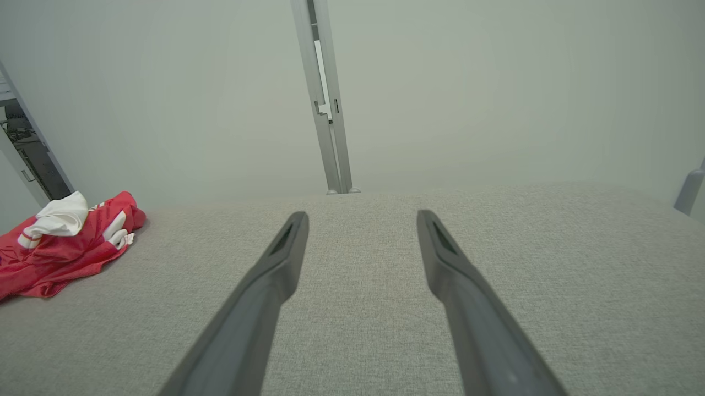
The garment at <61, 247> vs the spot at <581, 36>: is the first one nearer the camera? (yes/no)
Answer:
Yes
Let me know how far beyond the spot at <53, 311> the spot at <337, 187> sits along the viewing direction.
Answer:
Approx. 52.0 cm
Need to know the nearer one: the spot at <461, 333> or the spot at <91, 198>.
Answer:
The spot at <461, 333>
